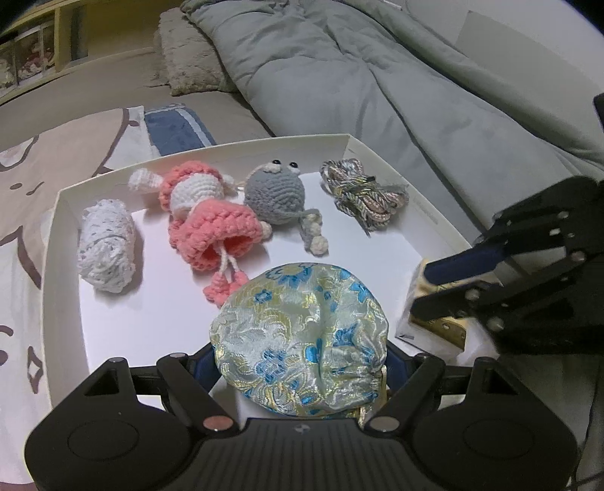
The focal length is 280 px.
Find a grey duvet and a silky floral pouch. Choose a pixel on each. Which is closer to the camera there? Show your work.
Grey duvet: at (377, 75), depth ≈ 32.5 cm
Silky floral pouch: at (302, 332), depth ≈ 11.8 cm
Depths: 11.8 < 32.5
Answer: silky floral pouch
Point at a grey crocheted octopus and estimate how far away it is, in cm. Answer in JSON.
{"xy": [276, 196], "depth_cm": 21.6}
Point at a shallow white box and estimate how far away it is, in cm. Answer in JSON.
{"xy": [68, 211], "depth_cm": 17.5}
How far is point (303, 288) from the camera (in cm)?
13.5
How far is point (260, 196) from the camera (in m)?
0.216
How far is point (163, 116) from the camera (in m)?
0.345
